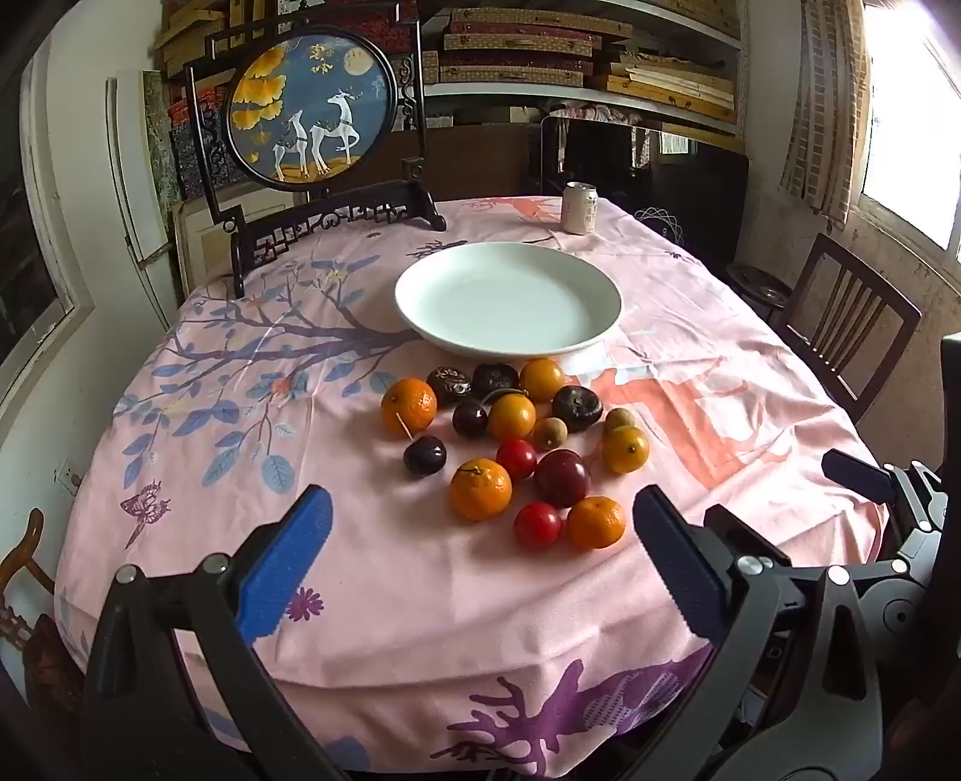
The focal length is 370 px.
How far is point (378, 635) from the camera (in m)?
0.171
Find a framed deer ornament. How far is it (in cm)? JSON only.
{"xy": [313, 114], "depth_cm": 43.9}
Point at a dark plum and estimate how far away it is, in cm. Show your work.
Location: (561, 477)
Opposite edges: (537, 494), (584, 463)
Apparent size = sqrt((584 - 537)^2 + (494 - 463)^2) = 56 px
Physical size ≈ 3.7 cm
Distance = focal length * physical size / apparent size = 370 * 3.7 / 56 = 24.4 cm
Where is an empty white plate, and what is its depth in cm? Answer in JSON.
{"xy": [508, 298], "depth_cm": 43.2}
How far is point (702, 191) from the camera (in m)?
1.176
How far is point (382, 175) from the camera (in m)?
1.146
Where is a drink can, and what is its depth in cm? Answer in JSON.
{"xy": [581, 207], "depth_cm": 57.9}
